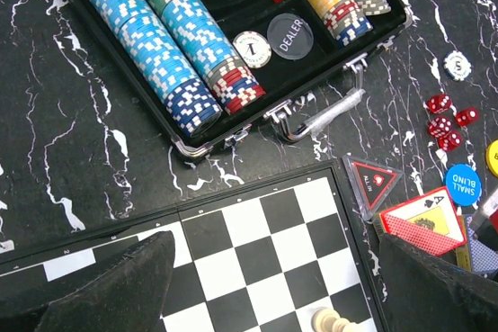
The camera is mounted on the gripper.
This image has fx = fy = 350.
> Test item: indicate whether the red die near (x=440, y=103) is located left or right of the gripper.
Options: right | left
right
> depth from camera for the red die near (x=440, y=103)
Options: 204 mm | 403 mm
403 mm
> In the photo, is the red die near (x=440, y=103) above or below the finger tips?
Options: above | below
above
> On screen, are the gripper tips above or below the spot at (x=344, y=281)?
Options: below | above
above
